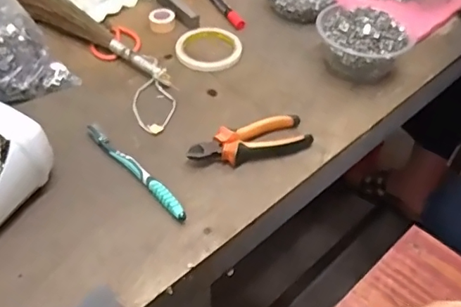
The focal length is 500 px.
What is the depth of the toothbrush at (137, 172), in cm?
58.4
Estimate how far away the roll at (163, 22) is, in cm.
78.3
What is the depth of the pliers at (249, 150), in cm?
61.3
